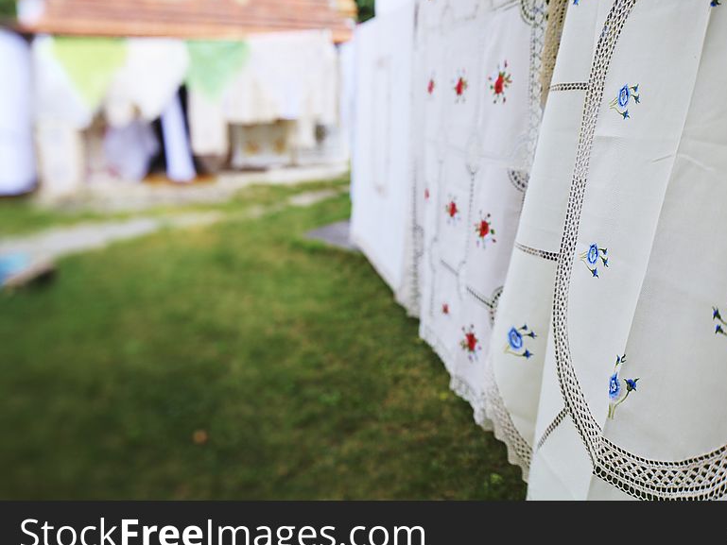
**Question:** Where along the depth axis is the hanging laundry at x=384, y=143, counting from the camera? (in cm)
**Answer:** 323.5 centimeters, roughly.

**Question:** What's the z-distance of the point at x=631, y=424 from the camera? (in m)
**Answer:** About 1.038 meters from the camera.

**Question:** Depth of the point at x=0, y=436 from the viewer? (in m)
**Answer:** I'd say 0.888 meters.

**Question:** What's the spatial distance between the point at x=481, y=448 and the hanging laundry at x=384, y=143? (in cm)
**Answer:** The distance is about 193.0 centimeters.

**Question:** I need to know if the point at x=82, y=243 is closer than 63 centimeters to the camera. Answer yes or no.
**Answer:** no

